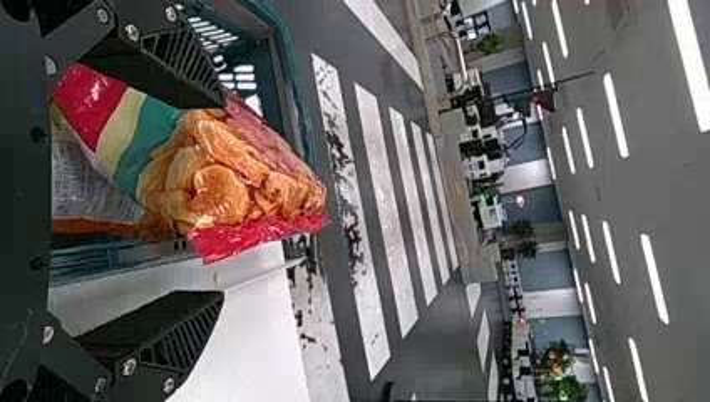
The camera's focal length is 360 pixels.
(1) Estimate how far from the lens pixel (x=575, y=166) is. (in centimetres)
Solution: Roughly 918 cm
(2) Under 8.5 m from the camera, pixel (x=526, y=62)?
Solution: No
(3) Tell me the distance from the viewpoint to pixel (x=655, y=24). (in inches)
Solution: Roughly 145 in
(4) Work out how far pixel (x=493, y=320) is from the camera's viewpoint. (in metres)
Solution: Roughly 8.92 m
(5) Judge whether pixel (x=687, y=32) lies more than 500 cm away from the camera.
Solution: No
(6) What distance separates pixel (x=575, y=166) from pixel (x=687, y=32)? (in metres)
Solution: Roughly 6.74 m
